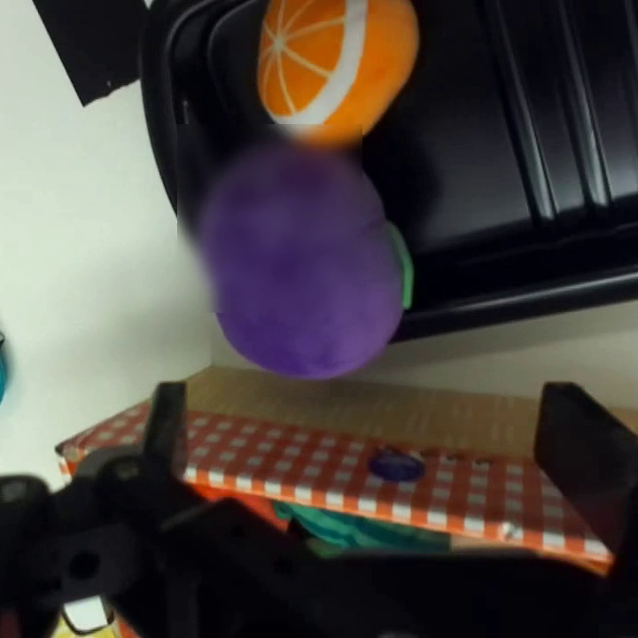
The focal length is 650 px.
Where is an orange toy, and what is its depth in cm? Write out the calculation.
Position in the image: (338, 42)
Edges: (258, 72), (410, 72)
Size in the image = 410 − 258 = 152 px
Physical size ≈ 4.8 cm
Depth = focal length × physical size / size in the image = 650 × 4.8 / 152 = 20.5 cm
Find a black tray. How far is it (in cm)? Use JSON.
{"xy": [579, 151], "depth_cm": 22.4}
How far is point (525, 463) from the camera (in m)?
0.23
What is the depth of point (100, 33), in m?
0.27
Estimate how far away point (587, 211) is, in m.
0.23
